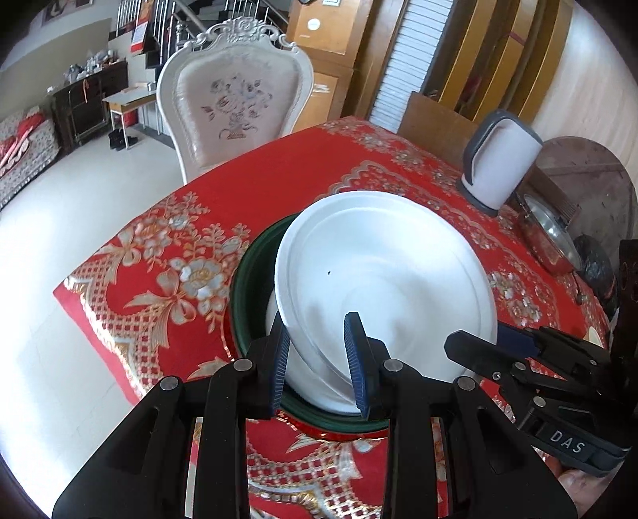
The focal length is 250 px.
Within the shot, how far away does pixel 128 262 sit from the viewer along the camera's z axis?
220 millimetres

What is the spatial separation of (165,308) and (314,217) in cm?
17.0

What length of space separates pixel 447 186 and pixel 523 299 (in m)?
0.316

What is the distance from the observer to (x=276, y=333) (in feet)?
0.324

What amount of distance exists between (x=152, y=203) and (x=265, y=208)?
4.566 feet

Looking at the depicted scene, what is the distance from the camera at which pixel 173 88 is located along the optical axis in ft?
1.468

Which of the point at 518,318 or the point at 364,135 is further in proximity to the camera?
the point at 364,135

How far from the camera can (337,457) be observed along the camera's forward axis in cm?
15.6

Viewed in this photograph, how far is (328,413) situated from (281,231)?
127 mm

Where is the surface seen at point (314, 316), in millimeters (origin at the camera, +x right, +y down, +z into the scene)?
(-1, 35, 155)

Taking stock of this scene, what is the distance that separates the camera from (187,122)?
549mm

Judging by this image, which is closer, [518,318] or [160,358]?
[160,358]

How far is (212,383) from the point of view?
0.066m

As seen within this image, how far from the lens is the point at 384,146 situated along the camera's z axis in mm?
563

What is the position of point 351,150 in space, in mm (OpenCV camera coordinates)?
(76, -241, 493)

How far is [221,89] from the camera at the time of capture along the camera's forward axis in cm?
53.8

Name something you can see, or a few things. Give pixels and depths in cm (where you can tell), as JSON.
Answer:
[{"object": "green-rimmed dish", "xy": [247, 288], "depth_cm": 14.9}, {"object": "red floral tablecloth", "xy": [180, 280], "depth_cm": 22.6}, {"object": "cream chair", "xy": [235, 104], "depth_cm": 60.1}, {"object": "white kettle", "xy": [499, 160], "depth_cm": 39.8}, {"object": "large white plate", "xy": [383, 280], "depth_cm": 18.3}, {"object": "lidded steel pot", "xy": [546, 236]}]

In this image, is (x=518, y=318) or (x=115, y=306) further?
(x=518, y=318)
